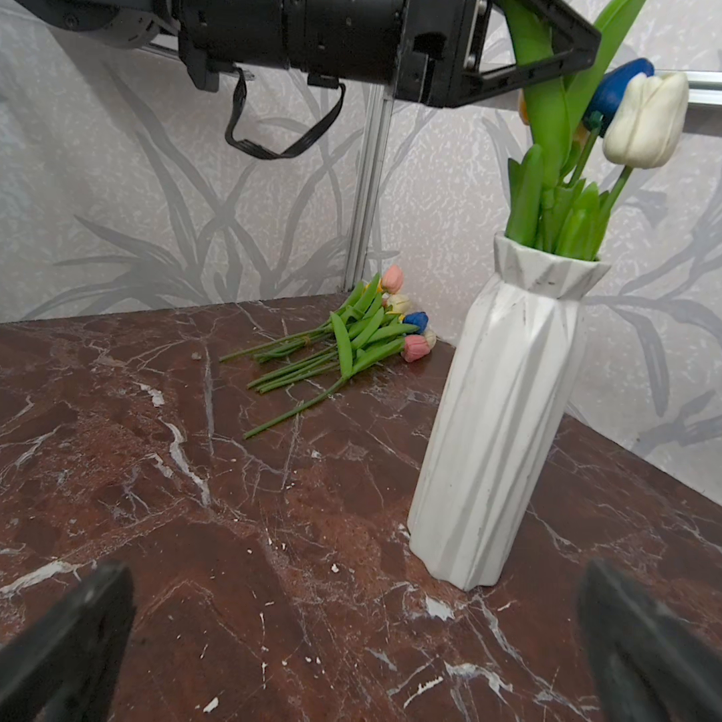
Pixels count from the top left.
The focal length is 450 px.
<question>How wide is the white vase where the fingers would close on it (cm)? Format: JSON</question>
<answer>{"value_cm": 7.7}</answer>
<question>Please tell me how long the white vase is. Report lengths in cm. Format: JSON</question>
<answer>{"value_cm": 23.8}</answer>
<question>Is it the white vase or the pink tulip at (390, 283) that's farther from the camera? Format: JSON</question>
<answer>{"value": "pink tulip"}</answer>
